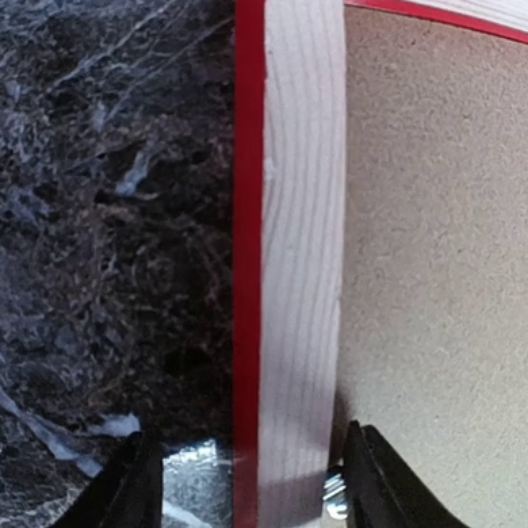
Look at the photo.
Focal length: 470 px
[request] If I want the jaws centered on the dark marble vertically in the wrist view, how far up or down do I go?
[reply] Up: 85mm.
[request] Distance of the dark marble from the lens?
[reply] Approximately 80mm.
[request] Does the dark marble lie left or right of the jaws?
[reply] Left.
